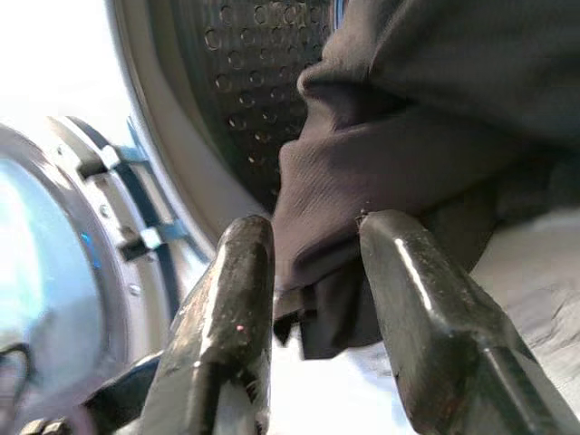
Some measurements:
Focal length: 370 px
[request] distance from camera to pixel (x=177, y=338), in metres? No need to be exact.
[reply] 0.06 m
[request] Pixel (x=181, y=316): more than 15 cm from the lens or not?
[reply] no
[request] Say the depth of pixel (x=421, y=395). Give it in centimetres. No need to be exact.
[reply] 6 cm
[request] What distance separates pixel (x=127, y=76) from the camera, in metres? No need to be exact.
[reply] 0.28 m
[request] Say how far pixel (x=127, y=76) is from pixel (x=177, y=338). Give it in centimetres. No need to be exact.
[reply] 28 cm
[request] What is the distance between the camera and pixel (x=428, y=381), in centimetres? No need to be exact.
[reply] 6 cm
